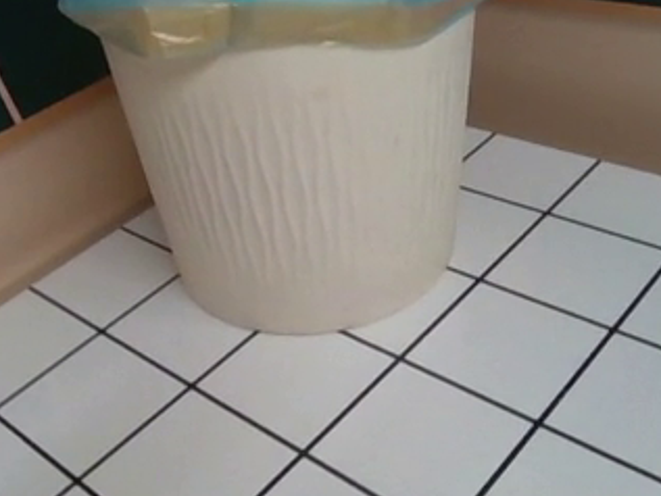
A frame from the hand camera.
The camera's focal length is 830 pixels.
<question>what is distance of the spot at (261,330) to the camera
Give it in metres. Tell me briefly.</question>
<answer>In camera coordinates, the spot at (261,330) has a depth of 0.59 m.</answer>
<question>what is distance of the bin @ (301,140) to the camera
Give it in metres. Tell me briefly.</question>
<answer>In camera coordinates, the bin @ (301,140) has a depth of 0.48 m.</answer>
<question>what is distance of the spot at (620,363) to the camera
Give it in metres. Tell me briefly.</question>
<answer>In camera coordinates, the spot at (620,363) has a depth of 0.53 m.</answer>
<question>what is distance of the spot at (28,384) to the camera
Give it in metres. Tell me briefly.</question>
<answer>In camera coordinates, the spot at (28,384) has a depth of 0.57 m.</answer>
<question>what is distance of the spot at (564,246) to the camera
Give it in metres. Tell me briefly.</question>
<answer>In camera coordinates, the spot at (564,246) has a depth of 0.64 m.</answer>
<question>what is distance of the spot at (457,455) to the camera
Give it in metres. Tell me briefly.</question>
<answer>In camera coordinates, the spot at (457,455) has a depth of 0.49 m.</answer>
